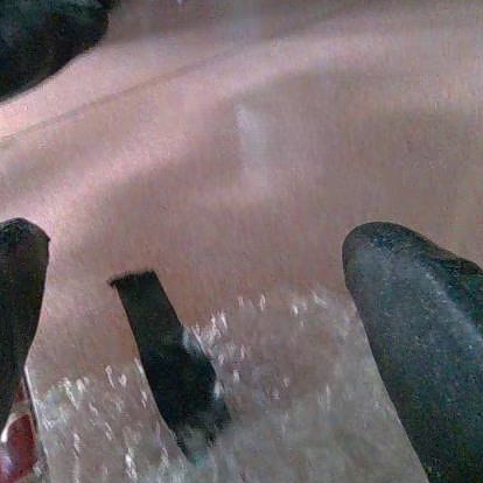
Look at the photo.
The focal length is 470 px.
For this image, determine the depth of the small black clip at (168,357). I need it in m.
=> approx. 0.128 metres
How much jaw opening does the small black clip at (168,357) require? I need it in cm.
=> approx. 1.7 centimetres
